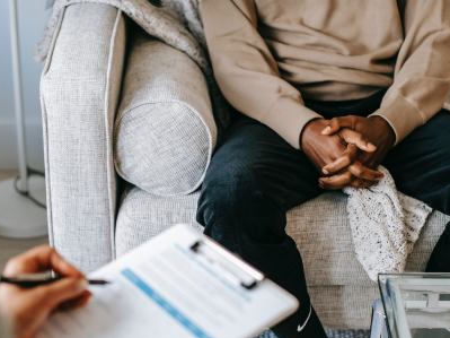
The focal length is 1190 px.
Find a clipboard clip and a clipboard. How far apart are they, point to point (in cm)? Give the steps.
Clipboard clip: at (228, 263), depth ≈ 134.3 cm
Clipboard: at (138, 336), depth ≈ 124.6 cm
Difference in the image plane ≈ 12.4 cm
Depth difference = 134.3 - 124.6 = 9.7 cm
Total distance = √(difference in the image plane² + depth difference²) = √(12.4² + 9.7²) = 15.7 cm
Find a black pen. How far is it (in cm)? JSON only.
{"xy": [40, 279], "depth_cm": 129.3}
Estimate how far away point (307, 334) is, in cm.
189.8
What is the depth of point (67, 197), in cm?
199.8
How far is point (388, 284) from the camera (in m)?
1.632
